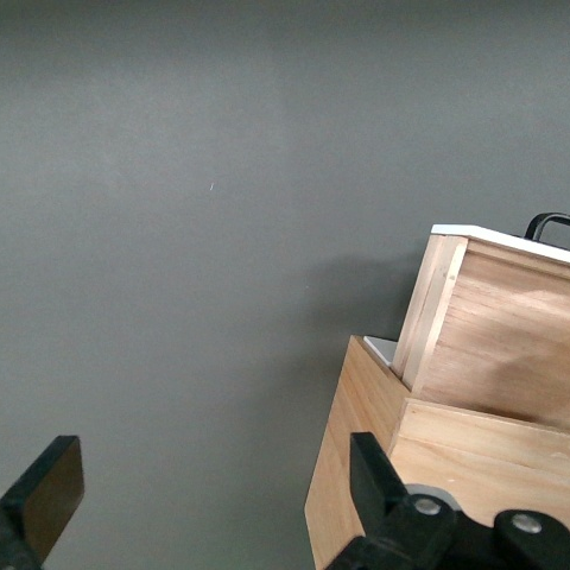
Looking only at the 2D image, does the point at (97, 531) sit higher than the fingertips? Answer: no
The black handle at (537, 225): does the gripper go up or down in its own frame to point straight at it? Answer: up
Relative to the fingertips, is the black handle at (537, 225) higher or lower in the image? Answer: higher
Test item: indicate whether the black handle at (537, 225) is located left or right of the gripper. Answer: right
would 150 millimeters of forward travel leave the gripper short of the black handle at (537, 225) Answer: yes
